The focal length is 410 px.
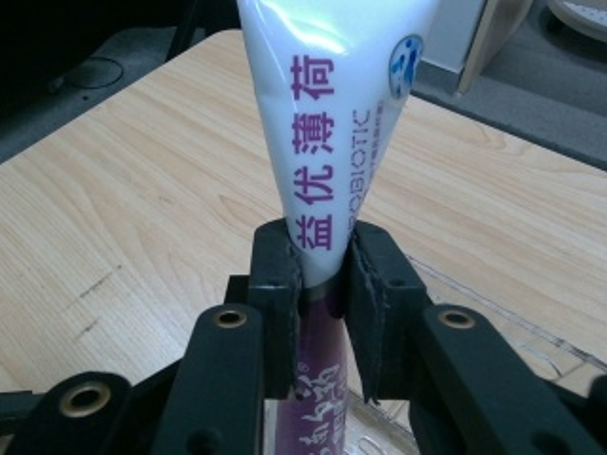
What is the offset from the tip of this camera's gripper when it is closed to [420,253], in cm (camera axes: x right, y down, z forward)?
(6.9, 0.7, 14.6)

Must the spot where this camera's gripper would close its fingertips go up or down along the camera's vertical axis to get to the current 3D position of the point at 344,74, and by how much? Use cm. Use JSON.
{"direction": "up", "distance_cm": 3.3}

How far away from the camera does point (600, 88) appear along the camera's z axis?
1351 mm

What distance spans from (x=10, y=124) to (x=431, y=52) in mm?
1360

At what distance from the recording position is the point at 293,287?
7.7 cm

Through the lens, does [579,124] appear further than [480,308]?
Yes

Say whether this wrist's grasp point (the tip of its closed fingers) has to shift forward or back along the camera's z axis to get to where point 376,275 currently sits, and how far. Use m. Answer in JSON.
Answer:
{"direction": "back", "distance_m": 0.032}

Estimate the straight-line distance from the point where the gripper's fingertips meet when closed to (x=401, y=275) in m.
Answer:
0.036

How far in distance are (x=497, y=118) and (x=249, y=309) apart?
4.506ft

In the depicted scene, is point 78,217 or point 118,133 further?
point 118,133

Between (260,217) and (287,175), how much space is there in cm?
19.6

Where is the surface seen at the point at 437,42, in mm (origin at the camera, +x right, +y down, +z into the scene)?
(407, -565, 1278)

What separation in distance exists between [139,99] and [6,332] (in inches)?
8.51

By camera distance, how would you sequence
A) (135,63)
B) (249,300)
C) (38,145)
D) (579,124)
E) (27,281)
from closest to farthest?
(249,300) → (27,281) → (38,145) → (579,124) → (135,63)

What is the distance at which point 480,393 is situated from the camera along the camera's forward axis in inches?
2.18

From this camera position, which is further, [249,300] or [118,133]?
[118,133]

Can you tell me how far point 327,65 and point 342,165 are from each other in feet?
0.059

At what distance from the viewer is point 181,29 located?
125.4 centimetres

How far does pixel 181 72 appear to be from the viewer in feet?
1.230

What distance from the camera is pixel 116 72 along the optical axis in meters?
1.430

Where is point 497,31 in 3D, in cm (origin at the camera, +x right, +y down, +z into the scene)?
(60.9, -61.7, 132.0)

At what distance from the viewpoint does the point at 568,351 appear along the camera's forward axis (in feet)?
0.729

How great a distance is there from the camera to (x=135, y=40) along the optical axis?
1548 mm

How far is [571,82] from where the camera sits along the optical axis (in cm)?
136.6

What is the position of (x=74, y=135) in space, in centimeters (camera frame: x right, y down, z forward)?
(-18.5, -7.4, 32.2)

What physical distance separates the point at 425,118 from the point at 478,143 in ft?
0.149

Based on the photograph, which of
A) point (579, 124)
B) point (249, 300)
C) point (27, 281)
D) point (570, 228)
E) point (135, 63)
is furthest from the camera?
point (135, 63)
